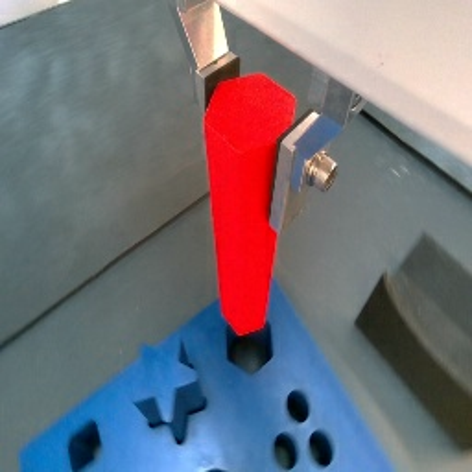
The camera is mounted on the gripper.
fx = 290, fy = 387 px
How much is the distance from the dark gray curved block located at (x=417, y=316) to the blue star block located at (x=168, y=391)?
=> Roughly 26.5cm.
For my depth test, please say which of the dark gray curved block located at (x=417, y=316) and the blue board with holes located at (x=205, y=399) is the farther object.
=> The dark gray curved block.
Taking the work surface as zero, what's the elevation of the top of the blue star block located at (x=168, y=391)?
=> Roughly 10.0cm.
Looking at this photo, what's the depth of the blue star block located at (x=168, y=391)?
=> Roughly 18.5cm.
